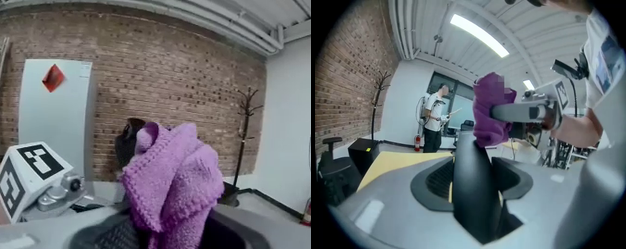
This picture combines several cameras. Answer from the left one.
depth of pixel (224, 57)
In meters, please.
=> 1.79 m
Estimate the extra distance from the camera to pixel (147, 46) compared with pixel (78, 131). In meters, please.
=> 0.64 m
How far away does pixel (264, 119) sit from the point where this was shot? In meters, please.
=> 2.02 m
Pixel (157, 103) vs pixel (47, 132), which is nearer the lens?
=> Pixel (47, 132)
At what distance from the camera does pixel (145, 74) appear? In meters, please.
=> 1.57 m
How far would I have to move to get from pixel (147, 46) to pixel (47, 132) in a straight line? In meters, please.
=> 1.35 m
